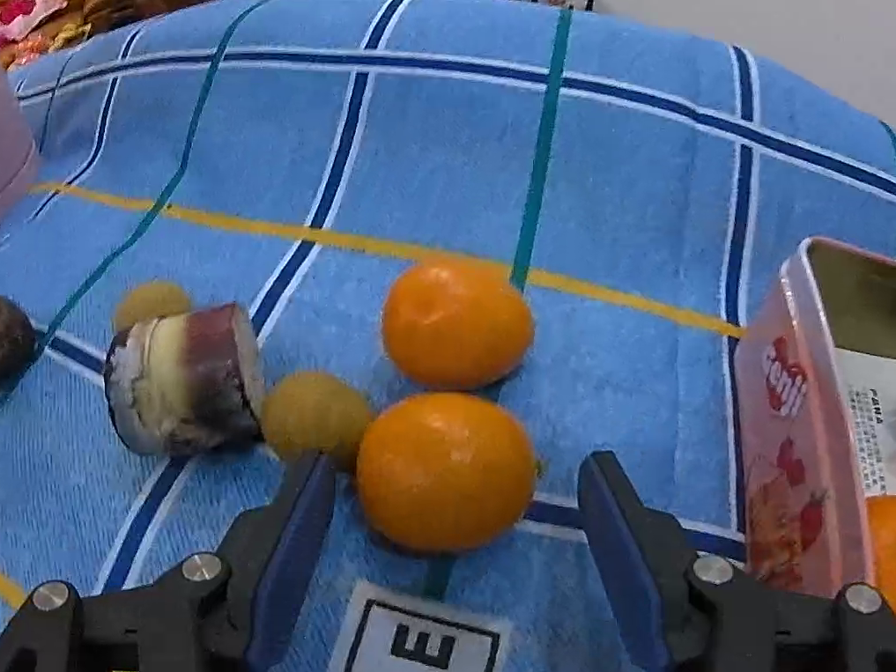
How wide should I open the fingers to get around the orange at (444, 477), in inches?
1.6 inches
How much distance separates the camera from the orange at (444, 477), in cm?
10.8 centimetres
